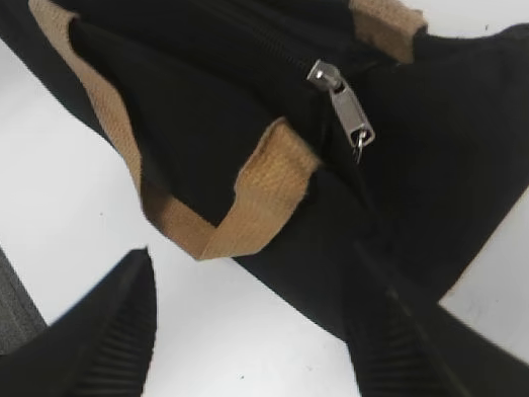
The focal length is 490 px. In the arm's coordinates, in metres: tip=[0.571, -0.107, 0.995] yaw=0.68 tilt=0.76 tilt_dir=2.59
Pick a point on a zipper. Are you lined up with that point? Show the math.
Zipper: at (324, 75)
Going straight down, the gripper lands at: (325, 306)
Gap right in the picture ≈ 0.017 m
Gap up in the picture ≈ 0.070 m
Picture right, in the arm's axes = (cos(yaw), sin(yaw)) = (cos(0.68), sin(0.68)) = (0.778, 0.629)
Picture up, in the arm's axes = (-sin(yaw), cos(yaw)) = (-0.629, 0.778)
Move = gap right · picture right + gap up · picture up = 0.017 · (0.778, 0.629) + 0.070 · (-0.629, 0.778) = (-0.031, 0.065) m
New position = tip + move = (0.571, -0.107) + (-0.031, 0.065) = (0.540, -0.042) m
Length of the move = √((-0.031)² + 0.065²) = 0.072 m
Lined up (within 0.02 m)? 0.072 ≥ 0.02, so no
